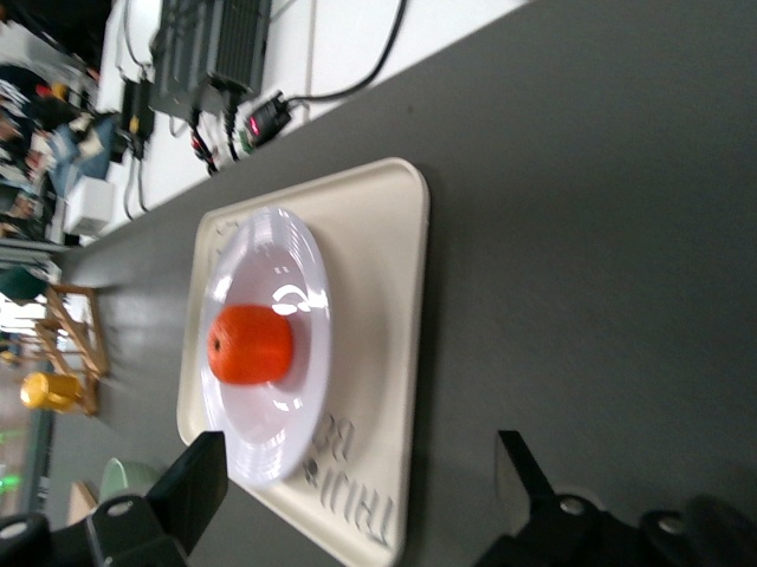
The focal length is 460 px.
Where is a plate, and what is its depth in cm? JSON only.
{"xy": [269, 265], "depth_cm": 42.7}
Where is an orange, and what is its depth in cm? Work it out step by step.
Pixel: (251, 345)
Edge pixels: (207, 344), (292, 344)
Span in pixels = 292 - 207 = 85 px
Actual span: about 6.8 cm
Depth = focal length * actual span / span in pixels = 460 * 6.8 / 85 = 36.8 cm
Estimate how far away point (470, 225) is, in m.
0.265
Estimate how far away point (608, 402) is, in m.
0.198
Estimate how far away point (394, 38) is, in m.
0.349
